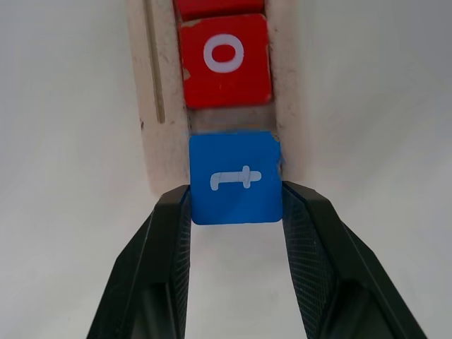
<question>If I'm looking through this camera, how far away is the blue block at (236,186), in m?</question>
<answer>0.094 m, roughly.</answer>
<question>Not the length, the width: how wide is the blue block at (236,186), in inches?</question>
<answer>Probably around 1.2 in.</answer>
